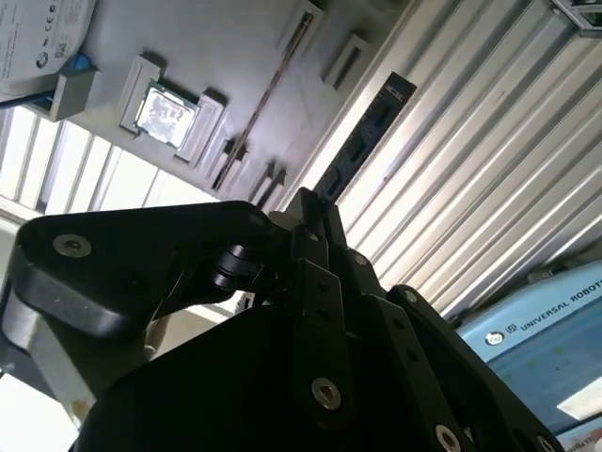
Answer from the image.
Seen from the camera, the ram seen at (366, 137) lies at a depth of 5.3 inches.
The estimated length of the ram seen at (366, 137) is 2.0 inches.
